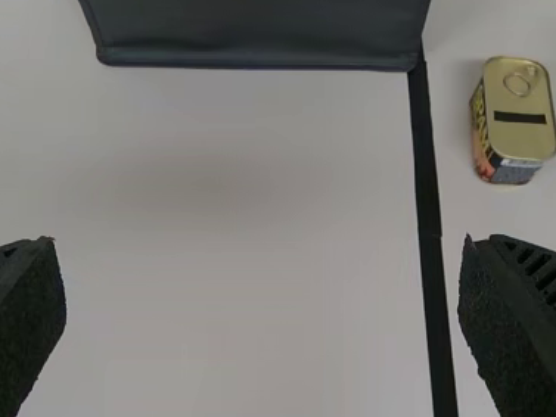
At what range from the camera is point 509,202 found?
1.578ft

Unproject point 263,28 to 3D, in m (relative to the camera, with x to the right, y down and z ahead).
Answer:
(-0.013, -0.157, 0.509)

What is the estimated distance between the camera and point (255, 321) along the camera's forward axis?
0.442 meters

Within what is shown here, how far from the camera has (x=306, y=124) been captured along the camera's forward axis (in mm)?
519

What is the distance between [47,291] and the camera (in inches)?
4.29

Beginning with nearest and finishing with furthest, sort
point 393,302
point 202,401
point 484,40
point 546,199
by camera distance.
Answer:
point 202,401
point 393,302
point 546,199
point 484,40

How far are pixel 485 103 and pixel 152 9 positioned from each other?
28.9cm

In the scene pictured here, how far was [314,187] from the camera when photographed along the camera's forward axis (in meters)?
0.491

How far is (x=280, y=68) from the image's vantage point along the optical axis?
0.543 metres

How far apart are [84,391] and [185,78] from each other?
0.937 feet

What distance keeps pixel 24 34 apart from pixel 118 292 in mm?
289

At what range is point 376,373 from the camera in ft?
1.388

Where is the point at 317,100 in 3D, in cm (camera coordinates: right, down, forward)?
(3.7, -9.8, 53.0)

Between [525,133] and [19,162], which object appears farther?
[19,162]

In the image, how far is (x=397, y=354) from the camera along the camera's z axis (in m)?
0.428

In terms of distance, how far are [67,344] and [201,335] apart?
0.100 metres

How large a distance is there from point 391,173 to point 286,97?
0.119 metres

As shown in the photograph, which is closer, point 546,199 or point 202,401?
point 202,401

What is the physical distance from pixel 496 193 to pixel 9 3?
19.85 inches

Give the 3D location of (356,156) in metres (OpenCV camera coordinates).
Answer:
(0.068, -0.045, 0.503)

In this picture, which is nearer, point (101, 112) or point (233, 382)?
point (233, 382)

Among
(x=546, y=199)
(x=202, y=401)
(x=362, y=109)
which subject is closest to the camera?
(x=202, y=401)

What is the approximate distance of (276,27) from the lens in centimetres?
50.6
